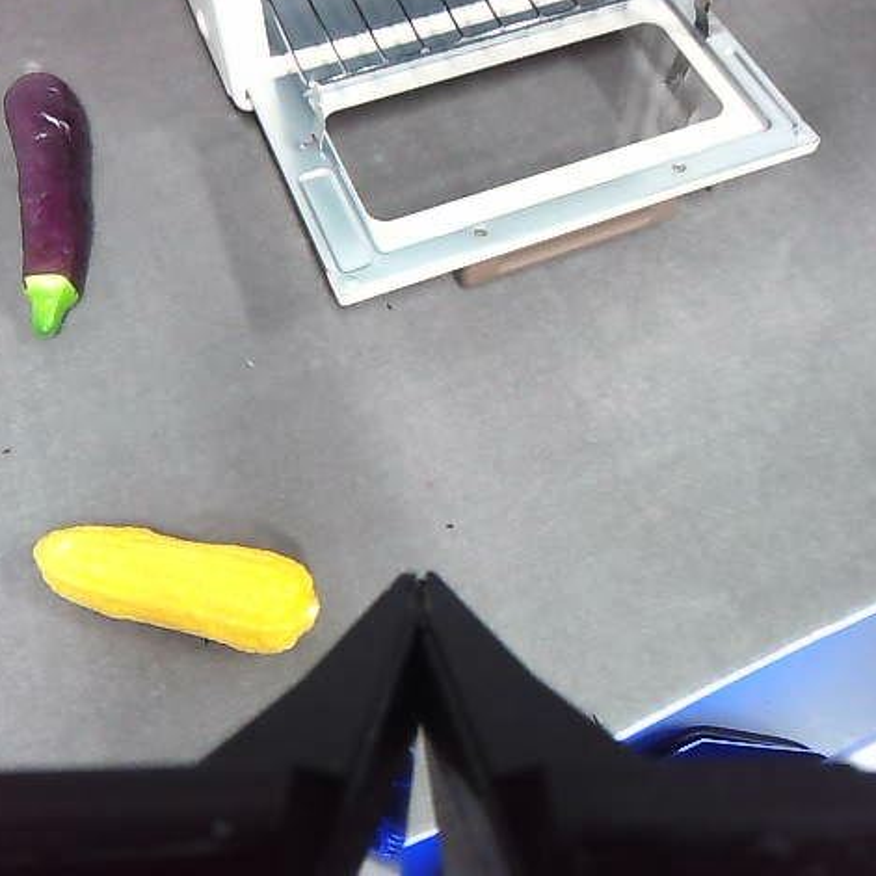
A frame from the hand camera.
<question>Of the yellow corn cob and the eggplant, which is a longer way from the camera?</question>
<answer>The eggplant, it's more distant.</answer>
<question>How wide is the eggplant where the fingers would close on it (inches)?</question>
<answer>1.7 inches, roughly.</answer>
